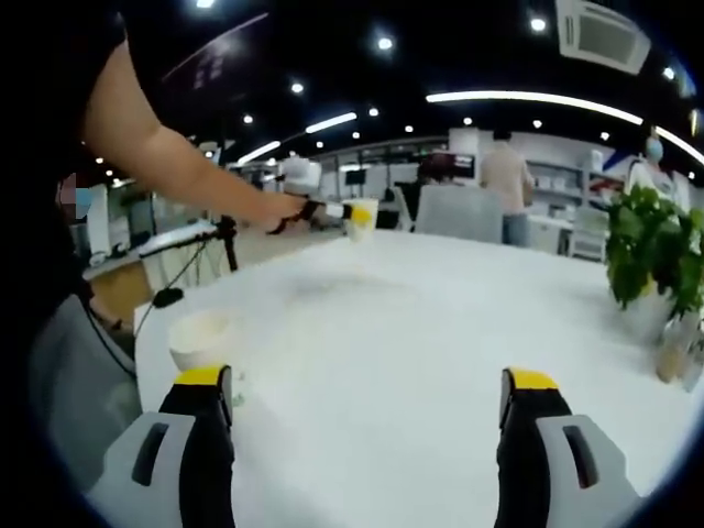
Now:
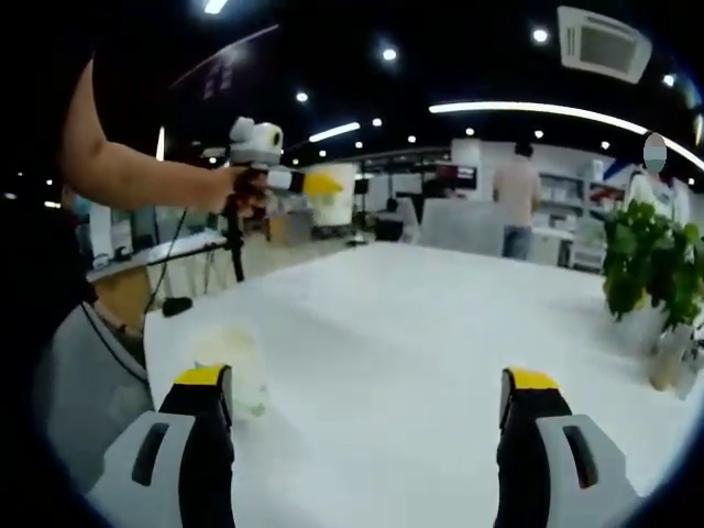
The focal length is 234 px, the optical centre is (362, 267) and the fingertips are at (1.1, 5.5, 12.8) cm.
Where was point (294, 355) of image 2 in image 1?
[283, 343]
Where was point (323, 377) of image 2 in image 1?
[313, 366]
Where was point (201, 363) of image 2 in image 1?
[180, 351]
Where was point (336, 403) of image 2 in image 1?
[324, 392]
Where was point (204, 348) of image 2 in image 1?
[192, 337]
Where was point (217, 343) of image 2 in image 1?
[205, 332]
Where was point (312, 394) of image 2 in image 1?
[300, 382]
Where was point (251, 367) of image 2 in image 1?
[236, 356]
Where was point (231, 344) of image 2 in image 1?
[218, 333]
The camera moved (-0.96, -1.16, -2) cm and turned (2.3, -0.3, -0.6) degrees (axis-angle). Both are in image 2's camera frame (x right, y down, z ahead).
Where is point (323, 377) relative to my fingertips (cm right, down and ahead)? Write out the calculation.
Match in image 1: (313, 366)
Lens distortion: small
Without the rotation = (313, 366) rotated by (-2.3, 0.3, 0.6) degrees = (312, 377)
Shift in x = 312 - 323 = -11 px
Pixels from centre = 312 - 362 = -50 px
Depth = (focal length × move right - pixels from centre × move ahead) / shift = (234 × (-0.96) - (-50) × (-2)) / (-11) = (-224.64 - 100) / (-11) = -324.64 / (-11) = 29.5 cm
Right of the camera ≈ -5.4 cm
Down from the camera ≈ 15.3 cm
From the fingertips = (right, down, depth) - fingertips = (-5.4, 15.3, 29.5) - (1.1, 5.5, 12.8) = (-6.5, 9.8, 16.7) cm
Between the fingers? no
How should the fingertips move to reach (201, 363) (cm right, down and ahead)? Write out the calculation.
Match in image 1: (180, 351)
Lens distortion: too large to triangulate
Depth ≈ 16.2 cm
Right of the camera ≈ -14.7 cm
Down from the camera ≈ 8.8 cm
From the fingertips = (right, down, depth) - fingertips = (-14.7, 8.8, 16.2) - (1.1, 5.5, 12.8) = (-15.8, 3.3, 3.4) cm
Between the fingers? no
